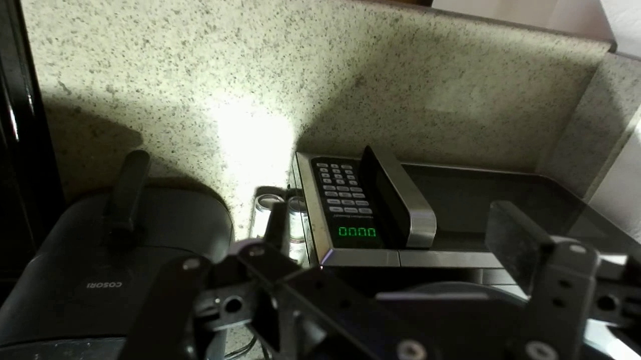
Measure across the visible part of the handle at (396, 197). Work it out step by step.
Actual size ≈ 5.6 cm
Edge pixels: (378, 210), (415, 185)
Size in the image = √((415 − 378)² + (210 − 185)²) = 45 px
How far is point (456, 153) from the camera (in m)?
0.671
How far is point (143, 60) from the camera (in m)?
0.506
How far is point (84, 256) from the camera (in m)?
0.449
